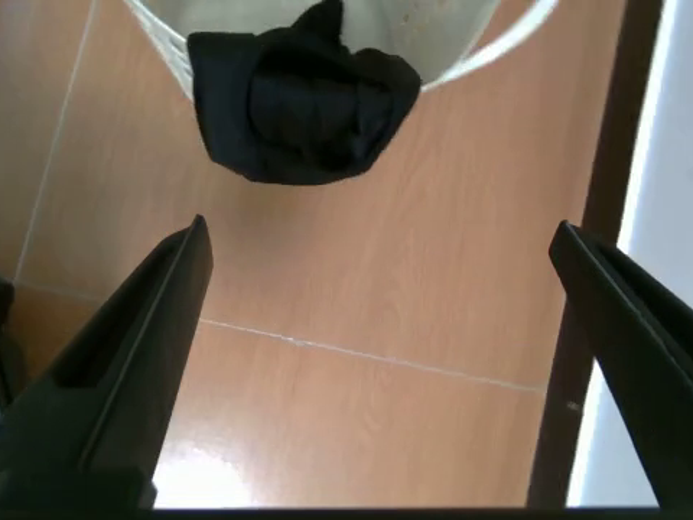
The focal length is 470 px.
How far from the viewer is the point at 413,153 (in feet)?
2.42

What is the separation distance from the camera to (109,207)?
0.66 meters

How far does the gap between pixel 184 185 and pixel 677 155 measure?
2.303ft

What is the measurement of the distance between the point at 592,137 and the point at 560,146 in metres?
0.06

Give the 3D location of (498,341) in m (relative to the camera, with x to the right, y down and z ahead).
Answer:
(0.246, 0.132, 0.749)

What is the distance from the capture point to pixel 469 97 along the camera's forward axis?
757 millimetres

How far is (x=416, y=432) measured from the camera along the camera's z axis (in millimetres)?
715

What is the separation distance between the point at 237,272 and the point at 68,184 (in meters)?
0.26

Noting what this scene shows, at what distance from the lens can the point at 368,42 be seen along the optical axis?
2.271ft

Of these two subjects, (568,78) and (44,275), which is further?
(568,78)

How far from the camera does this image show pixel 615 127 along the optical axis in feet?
2.51

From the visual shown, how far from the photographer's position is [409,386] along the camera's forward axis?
28.30 inches

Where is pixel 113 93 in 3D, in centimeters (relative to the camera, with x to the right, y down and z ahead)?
(-33.2, -23.8, 66.4)

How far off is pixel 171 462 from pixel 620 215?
75.7cm

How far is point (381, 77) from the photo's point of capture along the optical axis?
1.221 feet

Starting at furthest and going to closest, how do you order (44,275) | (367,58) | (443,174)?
(443,174)
(44,275)
(367,58)

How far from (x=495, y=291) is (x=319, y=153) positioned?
0.46m

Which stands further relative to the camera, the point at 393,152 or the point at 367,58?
the point at 393,152

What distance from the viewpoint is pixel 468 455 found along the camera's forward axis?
2.387 feet

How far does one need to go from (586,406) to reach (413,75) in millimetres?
577

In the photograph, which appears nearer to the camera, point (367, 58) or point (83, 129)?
point (367, 58)

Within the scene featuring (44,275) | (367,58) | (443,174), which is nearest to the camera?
(367,58)

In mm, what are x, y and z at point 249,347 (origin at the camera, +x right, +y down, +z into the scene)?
(-140, 127, 680)
